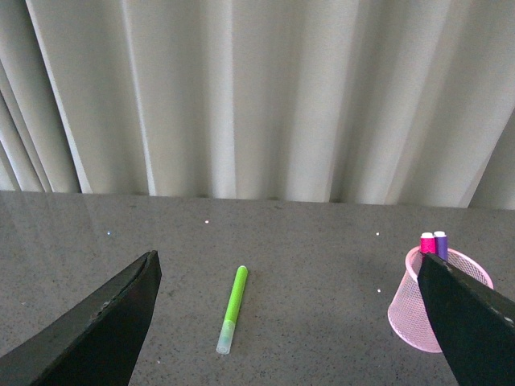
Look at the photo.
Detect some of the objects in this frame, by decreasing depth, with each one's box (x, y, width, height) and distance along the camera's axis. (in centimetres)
1. white curtain: [0, 0, 515, 209]; 58.7 cm
2. green marker: [216, 265, 32, 90]; 38.6 cm
3. pink marker: [420, 232, 16, 21]; 37.6 cm
4. purple marker: [434, 231, 14, 30]; 36.2 cm

